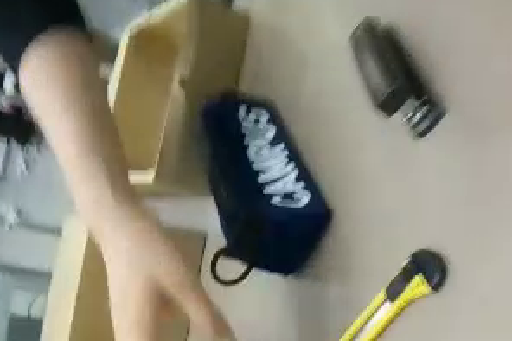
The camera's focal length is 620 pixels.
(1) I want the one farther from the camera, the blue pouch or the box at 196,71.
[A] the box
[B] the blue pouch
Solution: [A] the box
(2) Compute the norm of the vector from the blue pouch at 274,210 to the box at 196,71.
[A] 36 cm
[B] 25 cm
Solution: [B] 25 cm
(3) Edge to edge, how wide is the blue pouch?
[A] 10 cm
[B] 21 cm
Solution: [A] 10 cm
